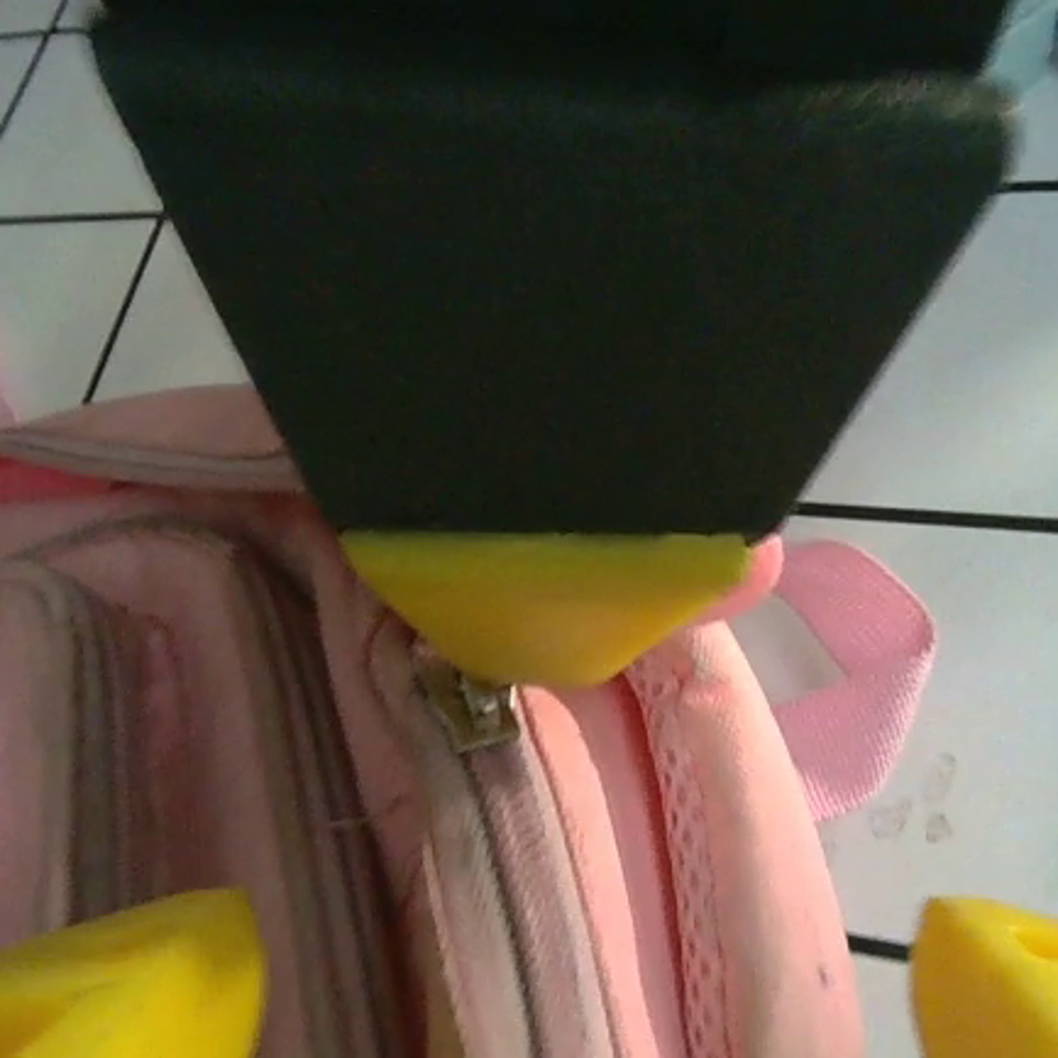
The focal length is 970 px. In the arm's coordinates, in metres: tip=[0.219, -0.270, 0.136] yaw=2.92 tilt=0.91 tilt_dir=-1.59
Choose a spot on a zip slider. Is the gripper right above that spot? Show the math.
Zip slider: pixel (480, 719)
Where the gripper would land: (731, 985)
Error right in the picture ≈ -0.012 m
Error up in the picture ≈ 0.023 m
Picture right, in the arm's axes = (cos(yaw), sin(yaw)) = (cos(2.92), sin(2.92)) = (-0.976, 0.220)
Picture up, in the arm's axes = (-sin(yaw), cos(yaw)) = (-0.220, -0.976)
Move = error right × picture right + error up × picture up = -0.012 × (-0.976, 0.220) + 0.023 × (-0.220, -0.976) = (0.007, -0.025) m
Target = tip + move = (0.219, -0.270) + (0.007, -0.025) = (0.226, -0.295) m
Length of the move = √(0.007² + (-0.025)²) = 0.026 m
Lined up (within 0.02 m)? 0.026 ≥ 0.02, so no
